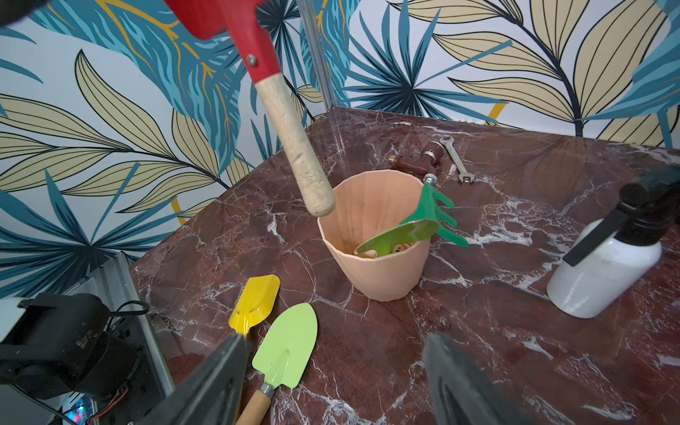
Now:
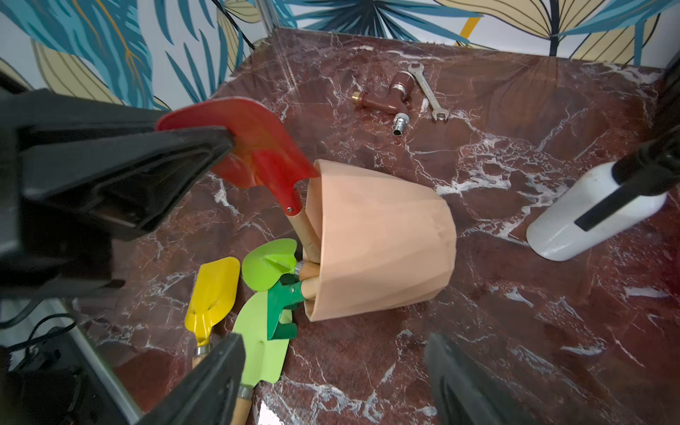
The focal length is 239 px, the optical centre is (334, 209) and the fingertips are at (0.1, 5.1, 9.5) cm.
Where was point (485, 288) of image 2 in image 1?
[501, 334]
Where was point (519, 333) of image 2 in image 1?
[536, 383]
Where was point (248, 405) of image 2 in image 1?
[267, 403]
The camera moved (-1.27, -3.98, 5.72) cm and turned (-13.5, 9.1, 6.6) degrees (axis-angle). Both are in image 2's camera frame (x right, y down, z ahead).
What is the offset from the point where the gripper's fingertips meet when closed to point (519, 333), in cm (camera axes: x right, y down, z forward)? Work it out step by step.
Match in image 1: (536, 383)
Lens distortion: small
With the camera's turn undone = (536, 383) rotated by (13.5, -9.1, -6.6) degrees = (473, 279)
Disparity in y = 279 − 333 = -54 px
Pixels from centre = 279 − 209 = 70 px
Depth = (focal length × move down − pixels from centre × move ahead) ÷ disparity = (239 × (-3.98) − 70 × 5.72) ÷ (-54) = (-951.22 − 400.4) ÷ (-54) = -1351.62 ÷ (-54) = 25.0 cm
Right of the camera ≈ 19.4 cm
Down from the camera ≈ 12.2 cm
Offset = (right, down, depth) − fingertips = (19.4, 12.2, 25.0) − (0.1, 5.1, 9.5) = (19.3, 7.1, 15.5) cm
Would the fingertips close on that exact spot? no
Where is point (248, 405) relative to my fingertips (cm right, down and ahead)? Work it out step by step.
Match in image 1: (267, 403)
Lens distortion: small
With the camera's turn undone = (267, 403) rotated by (13.5, -9.1, -6.6) degrees = (255, 337)
Disparity in y = 337 − 405 = -68 px
Pixels from centre = 337 − 209 = 128 px
Depth = (focal length × move down − pixels from centre × move ahead) ÷ disparity = (239 × (-3.98) − 128 × 5.72) ÷ (-68) = (-951.22 − 732.16) ÷ (-68) = -1683.38 ÷ (-68) = 24.8 cm
Right of the camera ≈ -8.9 cm
Down from the camera ≈ 19.1 cm
Offset = (right, down, depth) − fingertips = (-8.9, 19.1, 24.8) − (0.1, 5.1, 9.5) = (-9.0, 14.0, 15.3) cm
Would the fingertips close on that exact spot? no
